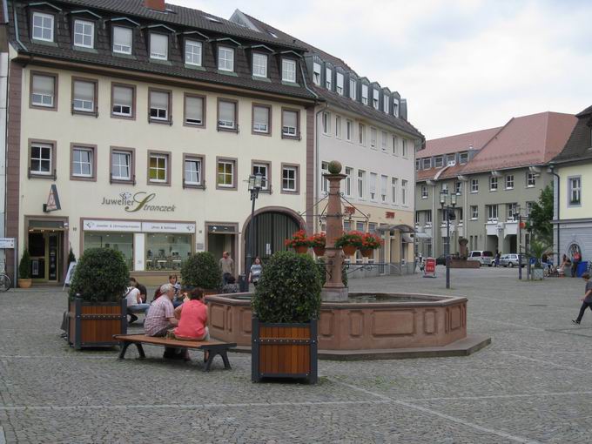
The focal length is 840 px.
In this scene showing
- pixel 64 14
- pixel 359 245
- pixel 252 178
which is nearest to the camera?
pixel 359 245

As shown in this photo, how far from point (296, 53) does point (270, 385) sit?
1336 inches

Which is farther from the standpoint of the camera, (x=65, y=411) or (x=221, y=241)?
(x=221, y=241)

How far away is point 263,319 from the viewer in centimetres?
1105

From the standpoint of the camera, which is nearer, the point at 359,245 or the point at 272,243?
the point at 359,245

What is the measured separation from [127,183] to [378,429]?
29.8 meters

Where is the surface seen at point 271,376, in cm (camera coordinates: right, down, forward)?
(-32, 197, 1074)

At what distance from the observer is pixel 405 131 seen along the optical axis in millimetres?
53969

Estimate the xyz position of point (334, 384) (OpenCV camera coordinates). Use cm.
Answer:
(50, 209, 1086)

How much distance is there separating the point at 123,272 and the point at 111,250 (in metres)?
0.47

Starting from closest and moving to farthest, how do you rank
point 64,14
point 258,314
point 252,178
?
1. point 258,314
2. point 252,178
3. point 64,14

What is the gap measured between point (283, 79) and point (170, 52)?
6510 millimetres

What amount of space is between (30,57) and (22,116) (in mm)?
2345

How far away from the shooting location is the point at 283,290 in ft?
36.2

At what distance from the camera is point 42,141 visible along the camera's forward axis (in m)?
34.3

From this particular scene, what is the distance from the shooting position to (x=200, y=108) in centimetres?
3894

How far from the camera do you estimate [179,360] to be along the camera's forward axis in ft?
42.6

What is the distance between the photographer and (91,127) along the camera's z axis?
35625mm

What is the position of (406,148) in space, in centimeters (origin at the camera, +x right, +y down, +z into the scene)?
(729, -487, 5578)

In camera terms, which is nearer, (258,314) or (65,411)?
(65,411)

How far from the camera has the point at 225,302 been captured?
1473cm

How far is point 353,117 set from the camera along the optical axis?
4762cm

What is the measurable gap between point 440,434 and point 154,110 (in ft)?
103
